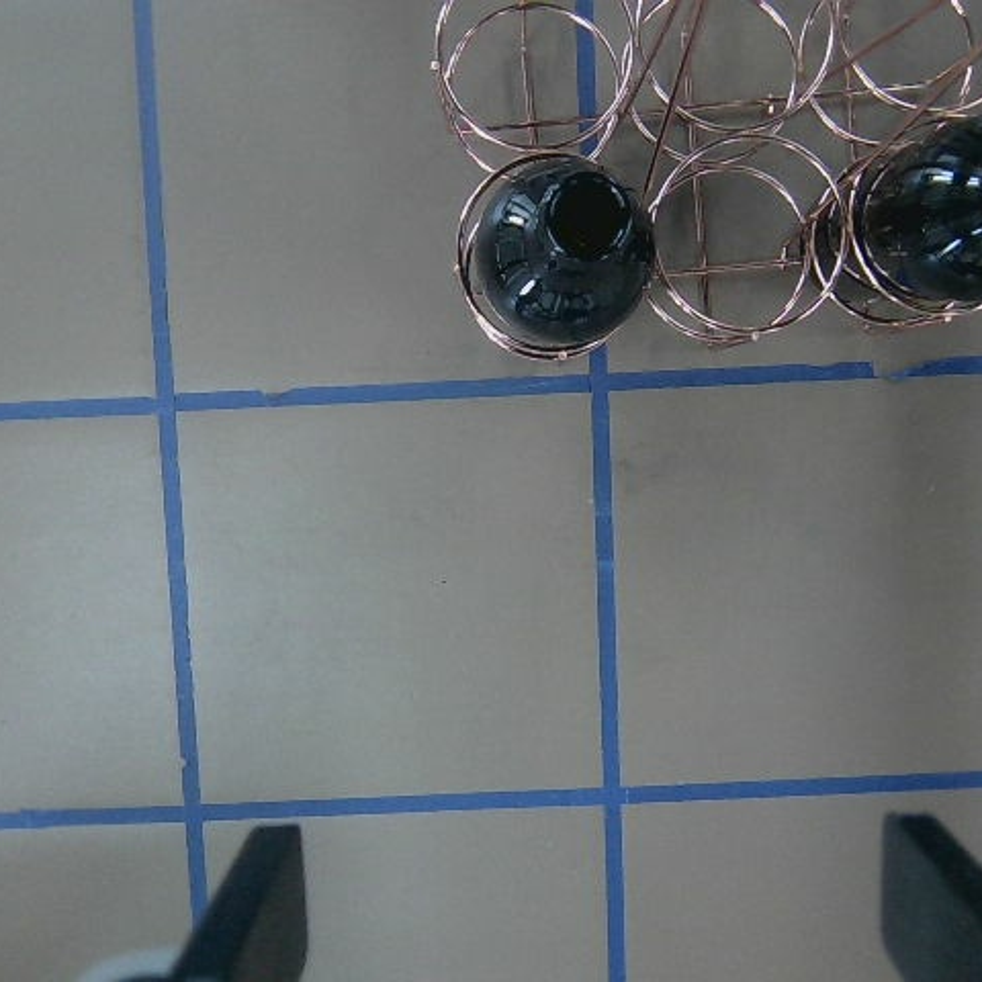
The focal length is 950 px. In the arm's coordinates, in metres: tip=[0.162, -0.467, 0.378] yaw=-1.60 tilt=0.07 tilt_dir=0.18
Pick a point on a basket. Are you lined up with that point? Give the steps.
Basket: at (715, 226)
Where the gripper would land: (550, 578)
Gap right in the picture ≈ 0.094 m
Gap up in the picture ≈ 0.196 m
Picture right, in the arm's axes = (cos(yaw), sin(yaw)) = (cos(-1.60), sin(-1.60)) = (-0.029, -1.000)
Picture up, in the arm's axes = (-sin(yaw), cos(yaw)) = (1.000, -0.029)
Move = gap right · picture right + gap up · picture up = 0.094 · (-0.029, -1.000) + 0.196 · (1.000, -0.029) = (0.193, -0.100) m
Goal = tip + move = (0.162, -0.467) + (0.193, -0.100) = (0.355, -0.567) m
Distance to move = √(0.193² + (-0.100)²) = 0.217 m
Lined up (within 0.02 m)? 0.217 ≥ 0.02, so no
